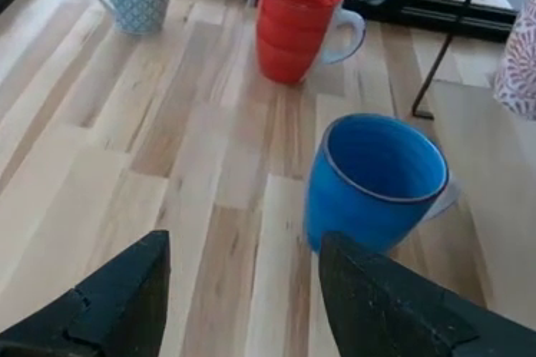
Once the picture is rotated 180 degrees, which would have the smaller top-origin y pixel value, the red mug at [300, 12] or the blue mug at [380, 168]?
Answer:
the blue mug
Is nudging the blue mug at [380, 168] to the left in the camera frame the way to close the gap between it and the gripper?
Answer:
yes
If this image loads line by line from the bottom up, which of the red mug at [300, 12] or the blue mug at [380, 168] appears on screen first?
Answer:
the blue mug
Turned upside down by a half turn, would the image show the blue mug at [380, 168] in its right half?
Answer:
no
